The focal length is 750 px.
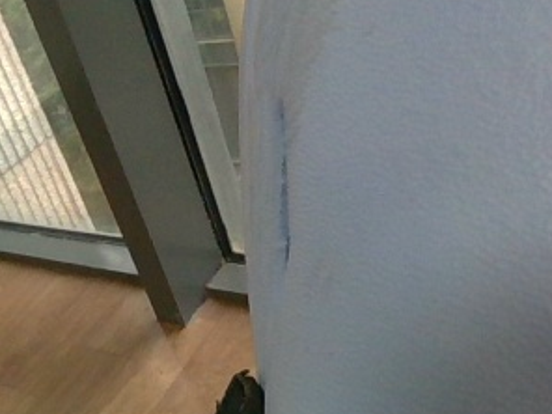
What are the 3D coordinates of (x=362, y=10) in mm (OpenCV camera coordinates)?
(8, -19, 74)

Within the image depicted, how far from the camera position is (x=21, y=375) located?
114.7cm

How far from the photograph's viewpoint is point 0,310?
1327mm

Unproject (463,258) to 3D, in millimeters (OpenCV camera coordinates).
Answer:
(16, 4, 64)

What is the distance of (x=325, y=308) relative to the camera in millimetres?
72

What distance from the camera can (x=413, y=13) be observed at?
71 millimetres

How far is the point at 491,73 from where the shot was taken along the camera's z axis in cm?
6.7

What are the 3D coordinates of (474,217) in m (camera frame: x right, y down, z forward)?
(0.017, 0.001, 0.065)

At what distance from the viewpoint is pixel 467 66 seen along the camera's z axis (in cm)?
6.7

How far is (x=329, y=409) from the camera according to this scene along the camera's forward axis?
71 mm

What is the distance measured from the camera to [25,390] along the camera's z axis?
1111 mm

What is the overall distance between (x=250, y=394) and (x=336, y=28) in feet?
0.129

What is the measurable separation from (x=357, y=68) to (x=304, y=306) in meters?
0.024

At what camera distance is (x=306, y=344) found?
0.074 metres
